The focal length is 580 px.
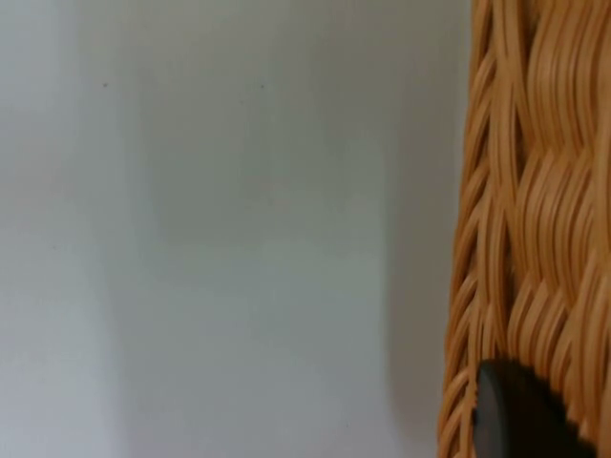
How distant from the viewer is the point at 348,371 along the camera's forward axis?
230 millimetres

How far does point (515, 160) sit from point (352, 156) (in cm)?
9.2

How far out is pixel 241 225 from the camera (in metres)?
0.196

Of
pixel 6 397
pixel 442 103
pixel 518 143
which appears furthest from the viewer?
pixel 442 103

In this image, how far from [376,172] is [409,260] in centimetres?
4.0

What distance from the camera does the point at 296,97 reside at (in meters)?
0.197

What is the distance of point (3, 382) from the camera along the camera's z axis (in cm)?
17.1

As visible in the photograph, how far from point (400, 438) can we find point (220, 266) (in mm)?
116

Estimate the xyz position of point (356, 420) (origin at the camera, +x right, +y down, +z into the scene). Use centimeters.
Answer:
(1.9, 7.3, 23.7)

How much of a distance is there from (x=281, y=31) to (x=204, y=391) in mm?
123

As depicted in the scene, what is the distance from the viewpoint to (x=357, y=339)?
0.229 metres

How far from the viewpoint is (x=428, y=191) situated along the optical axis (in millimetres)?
230

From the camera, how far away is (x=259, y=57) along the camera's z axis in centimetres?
18.8

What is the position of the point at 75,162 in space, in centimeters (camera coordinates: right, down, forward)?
(-6.7, -2.2, 16.9)

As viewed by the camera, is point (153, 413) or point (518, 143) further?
point (153, 413)

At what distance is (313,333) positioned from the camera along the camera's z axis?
0.219 meters

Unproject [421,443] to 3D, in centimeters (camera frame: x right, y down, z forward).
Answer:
(4.9, 8.9, 25.7)

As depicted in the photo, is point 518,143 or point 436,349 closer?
point 518,143

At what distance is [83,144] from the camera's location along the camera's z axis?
0.554ft

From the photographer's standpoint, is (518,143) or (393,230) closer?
(518,143)

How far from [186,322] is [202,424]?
0.038 meters

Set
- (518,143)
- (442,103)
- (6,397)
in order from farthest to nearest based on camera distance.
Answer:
(442,103) > (6,397) > (518,143)

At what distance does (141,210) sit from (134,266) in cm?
1.8
